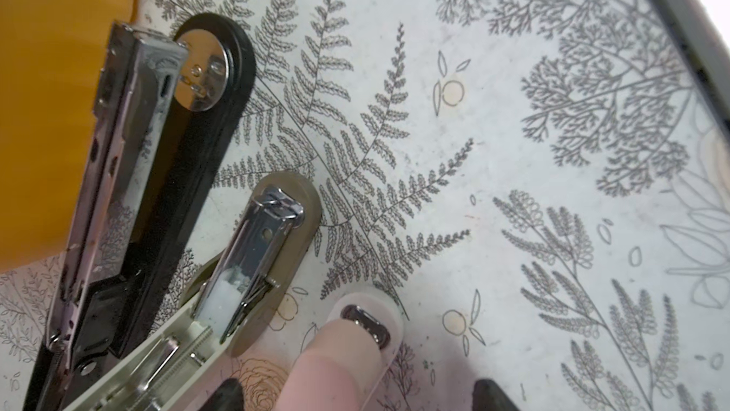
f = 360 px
In this photo, the way the small closed pink stapler located at (334, 405) must go, left or right, to reach the long black stapler located at (193, 163) is left.
The horizontal direction the small closed pink stapler located at (334, 405) must move in the image to reach the beige stapler located at (138, 389) is left.
